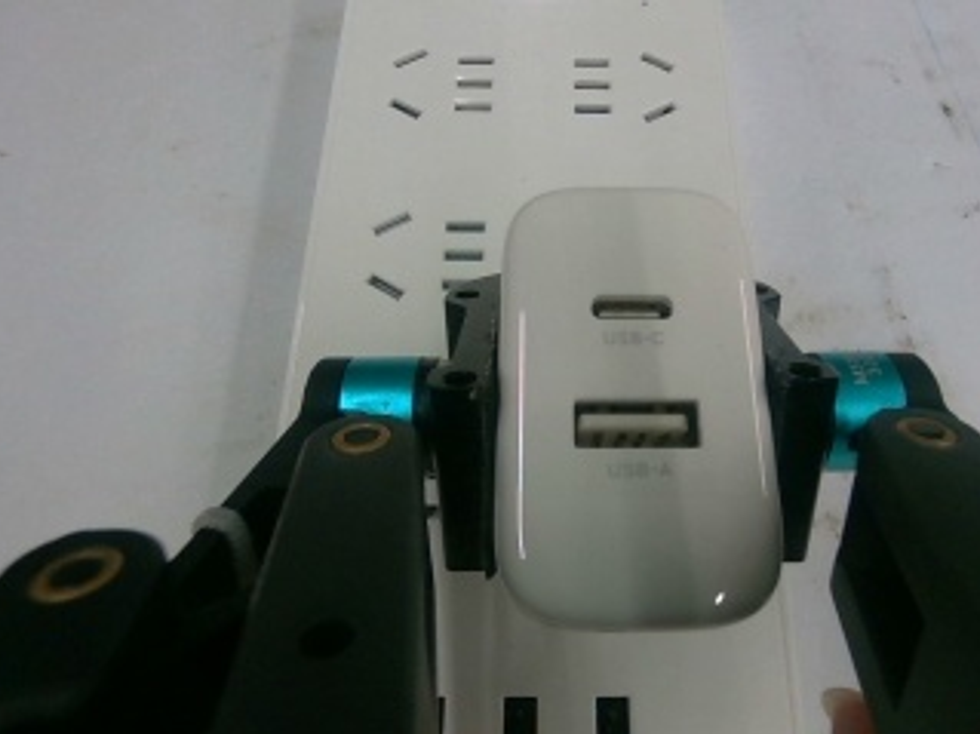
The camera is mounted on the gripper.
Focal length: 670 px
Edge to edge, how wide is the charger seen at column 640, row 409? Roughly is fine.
34 mm

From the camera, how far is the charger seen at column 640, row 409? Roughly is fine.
87 mm

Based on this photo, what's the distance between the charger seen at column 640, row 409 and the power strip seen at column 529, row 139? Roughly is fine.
74 mm

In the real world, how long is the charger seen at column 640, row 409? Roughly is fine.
59 mm

